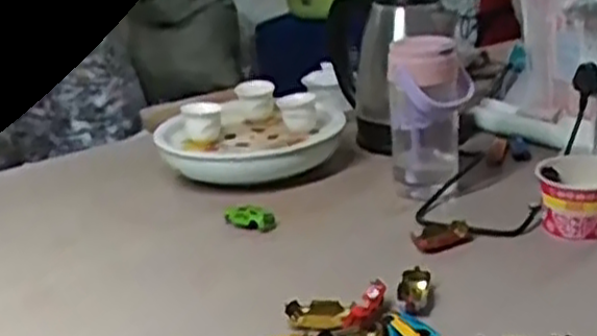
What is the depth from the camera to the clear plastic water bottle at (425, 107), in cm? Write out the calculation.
Edge pixels: (417, 36), (425, 200)
Physical size parallel to the image plane ~ 19.1 cm
Size in pixels = sqrt((425 - 417)**2 + (200 - 36)**2) = 164 px
Focal length ~ 780 px
Depth = focal length * physical size / size in pixels = 780 * 19.1 / 164 = 90.8 cm
